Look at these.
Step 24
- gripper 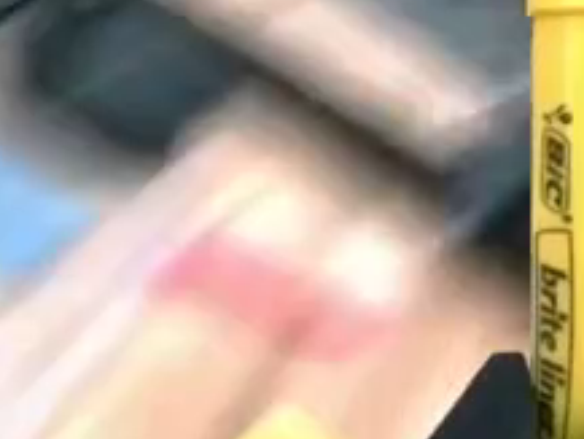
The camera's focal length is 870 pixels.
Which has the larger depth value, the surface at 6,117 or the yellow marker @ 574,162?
the surface at 6,117
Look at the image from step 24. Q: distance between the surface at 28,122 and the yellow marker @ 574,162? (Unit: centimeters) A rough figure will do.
49 centimeters
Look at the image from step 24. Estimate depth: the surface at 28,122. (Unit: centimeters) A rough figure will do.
54 centimeters
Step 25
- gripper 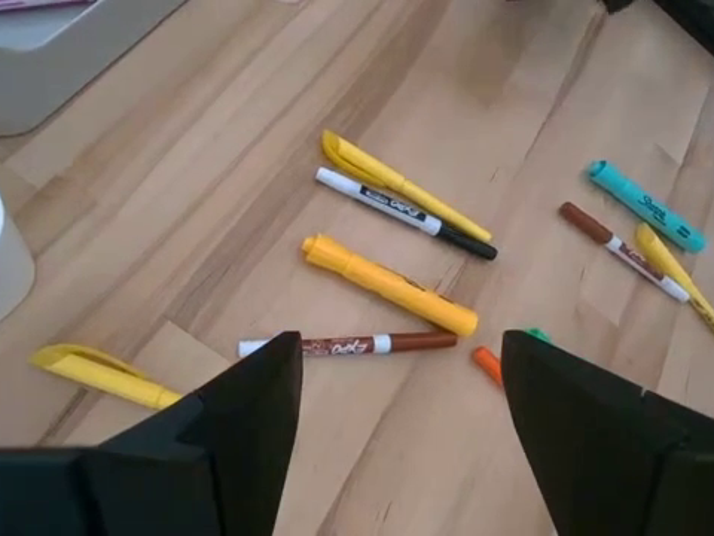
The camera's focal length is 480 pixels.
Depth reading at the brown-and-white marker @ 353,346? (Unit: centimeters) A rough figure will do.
29 centimeters
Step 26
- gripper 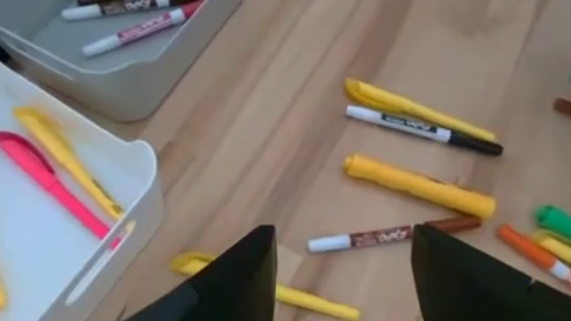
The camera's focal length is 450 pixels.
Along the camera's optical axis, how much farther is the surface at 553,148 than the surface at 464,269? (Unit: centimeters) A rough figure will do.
31 centimeters
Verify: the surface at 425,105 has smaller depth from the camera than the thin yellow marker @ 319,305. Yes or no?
no
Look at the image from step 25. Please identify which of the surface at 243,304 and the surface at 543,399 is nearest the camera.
the surface at 543,399
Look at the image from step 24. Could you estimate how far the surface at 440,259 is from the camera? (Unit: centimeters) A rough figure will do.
59 centimeters
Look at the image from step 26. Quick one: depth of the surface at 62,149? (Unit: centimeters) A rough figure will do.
34 centimeters
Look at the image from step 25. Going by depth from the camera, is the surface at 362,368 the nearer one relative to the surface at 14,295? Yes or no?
no
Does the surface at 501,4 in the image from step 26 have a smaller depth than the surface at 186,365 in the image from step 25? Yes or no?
no
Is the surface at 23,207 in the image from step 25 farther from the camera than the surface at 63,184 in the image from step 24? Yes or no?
no
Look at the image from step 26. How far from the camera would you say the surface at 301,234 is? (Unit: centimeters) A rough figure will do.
34 centimeters
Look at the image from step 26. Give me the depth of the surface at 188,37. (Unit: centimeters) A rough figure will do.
36 centimeters
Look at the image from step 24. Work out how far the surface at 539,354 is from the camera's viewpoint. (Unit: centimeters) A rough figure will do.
9 centimeters
